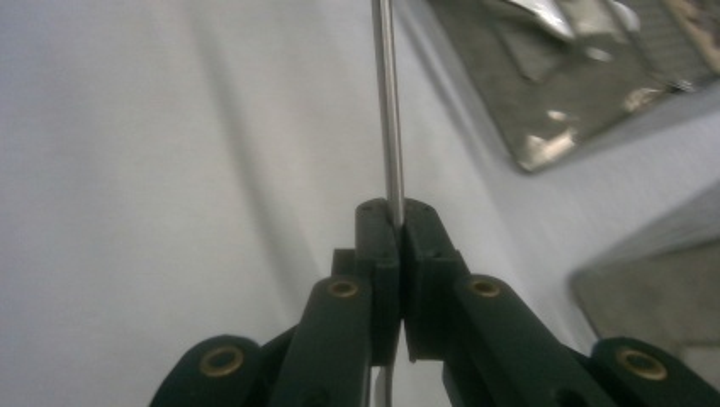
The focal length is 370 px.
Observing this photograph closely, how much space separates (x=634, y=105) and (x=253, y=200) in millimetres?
152

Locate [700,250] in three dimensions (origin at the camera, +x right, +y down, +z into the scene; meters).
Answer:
(0.119, 0.016, 0.128)

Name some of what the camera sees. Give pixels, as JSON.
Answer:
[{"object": "rod", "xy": [386, 102]}]

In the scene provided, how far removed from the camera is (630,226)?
210 mm

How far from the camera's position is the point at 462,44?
0.202 metres

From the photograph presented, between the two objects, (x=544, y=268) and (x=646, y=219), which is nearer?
(x=544, y=268)

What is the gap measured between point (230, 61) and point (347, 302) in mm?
140

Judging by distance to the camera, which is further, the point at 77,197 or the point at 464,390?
the point at 77,197

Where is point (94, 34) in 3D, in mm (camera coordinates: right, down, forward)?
(-108, -69, 149)

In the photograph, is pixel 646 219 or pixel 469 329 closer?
pixel 469 329

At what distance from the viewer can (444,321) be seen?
77 millimetres

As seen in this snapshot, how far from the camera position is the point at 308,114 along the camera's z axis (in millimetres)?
168

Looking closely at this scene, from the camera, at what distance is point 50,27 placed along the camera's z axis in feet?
0.474

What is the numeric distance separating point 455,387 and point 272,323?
8.0 cm

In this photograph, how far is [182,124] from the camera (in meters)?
0.147

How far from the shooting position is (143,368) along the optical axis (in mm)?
116

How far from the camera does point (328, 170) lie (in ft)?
0.528

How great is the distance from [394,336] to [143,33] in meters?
0.162
